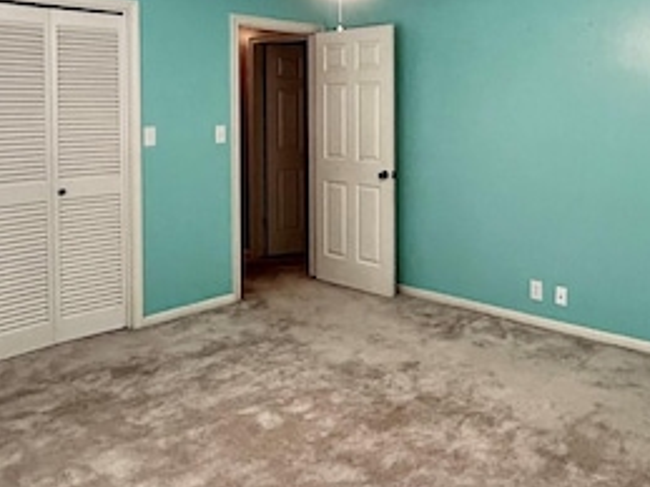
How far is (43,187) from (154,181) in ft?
2.17

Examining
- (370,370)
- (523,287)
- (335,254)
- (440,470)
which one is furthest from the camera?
(335,254)

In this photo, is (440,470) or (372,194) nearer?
(440,470)

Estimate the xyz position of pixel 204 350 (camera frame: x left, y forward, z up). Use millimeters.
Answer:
(658, 3855, -545)

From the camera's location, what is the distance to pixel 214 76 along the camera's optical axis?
4.28 meters

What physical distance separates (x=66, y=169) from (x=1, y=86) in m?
0.58

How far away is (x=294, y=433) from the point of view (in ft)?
9.58

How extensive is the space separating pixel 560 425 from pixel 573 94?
1883 millimetres

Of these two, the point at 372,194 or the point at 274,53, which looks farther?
the point at 274,53

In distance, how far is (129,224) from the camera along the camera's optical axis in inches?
161

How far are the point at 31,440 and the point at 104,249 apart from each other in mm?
1358

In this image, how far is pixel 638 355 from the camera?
368cm

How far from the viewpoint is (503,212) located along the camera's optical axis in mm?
4215

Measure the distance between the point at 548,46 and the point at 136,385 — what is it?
295 centimetres

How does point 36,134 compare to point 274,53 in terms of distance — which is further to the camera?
point 274,53

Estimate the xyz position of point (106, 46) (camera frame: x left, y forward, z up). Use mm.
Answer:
(1285, 3766, 1183)

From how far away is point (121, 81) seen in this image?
3.88 m

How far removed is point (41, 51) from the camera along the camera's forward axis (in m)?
3.53

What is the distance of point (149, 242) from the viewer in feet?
13.8

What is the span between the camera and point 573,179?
384 cm

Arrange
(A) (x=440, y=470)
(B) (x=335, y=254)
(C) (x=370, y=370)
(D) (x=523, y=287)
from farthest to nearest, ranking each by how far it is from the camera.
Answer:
1. (B) (x=335, y=254)
2. (D) (x=523, y=287)
3. (C) (x=370, y=370)
4. (A) (x=440, y=470)

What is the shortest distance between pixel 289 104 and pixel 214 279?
210 cm

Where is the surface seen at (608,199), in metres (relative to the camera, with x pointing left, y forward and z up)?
(-1.64, 3.71, 0.27)
